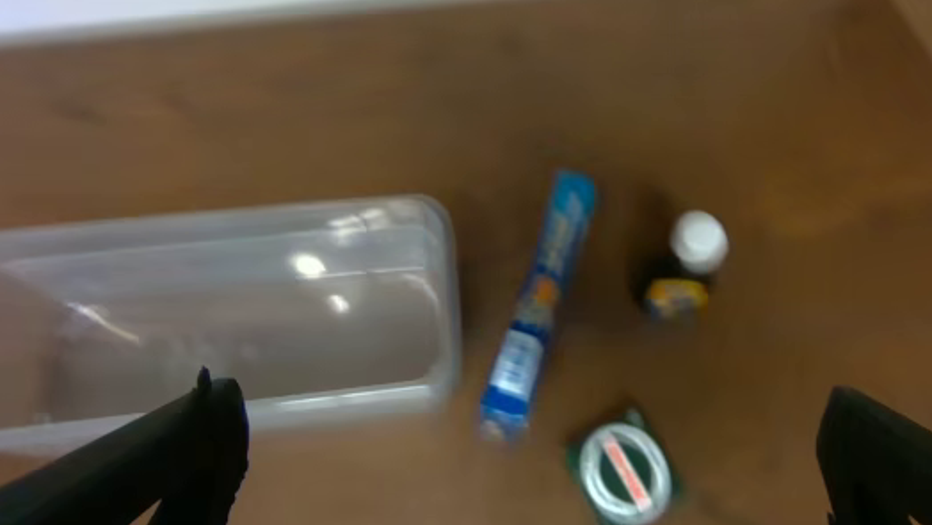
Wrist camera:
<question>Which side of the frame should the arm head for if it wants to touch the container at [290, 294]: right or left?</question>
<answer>left</answer>
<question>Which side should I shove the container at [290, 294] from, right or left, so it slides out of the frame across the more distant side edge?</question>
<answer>left</answer>
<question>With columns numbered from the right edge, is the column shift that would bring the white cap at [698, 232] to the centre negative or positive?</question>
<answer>positive</answer>
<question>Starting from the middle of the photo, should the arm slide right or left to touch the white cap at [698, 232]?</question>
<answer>right</answer>
